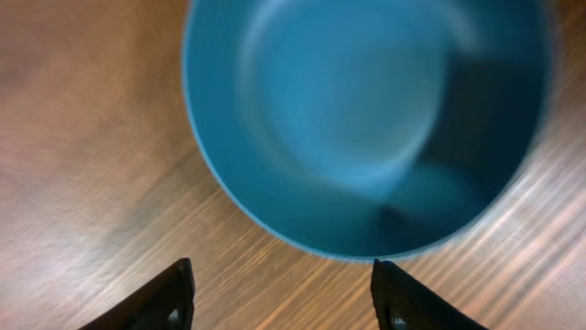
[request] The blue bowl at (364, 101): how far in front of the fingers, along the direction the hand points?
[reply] 131 mm
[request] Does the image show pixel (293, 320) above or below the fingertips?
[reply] below
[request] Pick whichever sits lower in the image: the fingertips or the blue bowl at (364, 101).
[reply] the fingertips
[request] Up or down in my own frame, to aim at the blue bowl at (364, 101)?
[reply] up
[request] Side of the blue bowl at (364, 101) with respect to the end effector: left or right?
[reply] right
